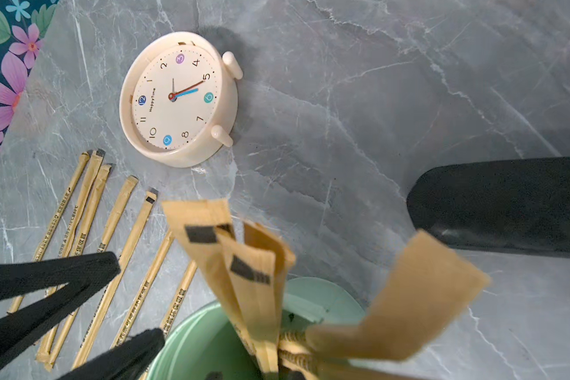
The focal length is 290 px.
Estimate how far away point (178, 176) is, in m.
0.32
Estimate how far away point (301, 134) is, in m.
0.28
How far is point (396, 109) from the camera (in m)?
0.25
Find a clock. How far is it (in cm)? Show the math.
Position in the image: (178, 95)
Opposite edges: (121, 90), (237, 107)
Size in the image = √((237 - 121)² + (107 - 90)²) = 117 px
Physical size ≈ 12.9 cm
Distance from the camera = focal length × physical size / size in the image = 290 × 12.9 / 117 = 32.0 cm
